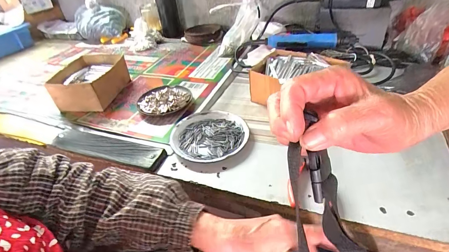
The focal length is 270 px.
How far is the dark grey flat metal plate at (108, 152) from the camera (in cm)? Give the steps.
Edges: (55, 137), (161, 160)
True size across the line of sight ≈ 19.3 cm
Size in pixels = √((161 − 55)² + (160 − 137)²) = 108 px
Depth = focal length × true size / size in pixels = 270 × 19.3 / 108 = 48.2 cm
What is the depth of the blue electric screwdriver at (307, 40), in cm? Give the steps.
Edges: (247, 41), (357, 41)
True size across the line of sight ≈ 27.4 cm
Size in pixels = 357 − 247 = 110 px
Depth = focal length × true size / size in pixels = 270 × 27.4 / 110 = 67.3 cm
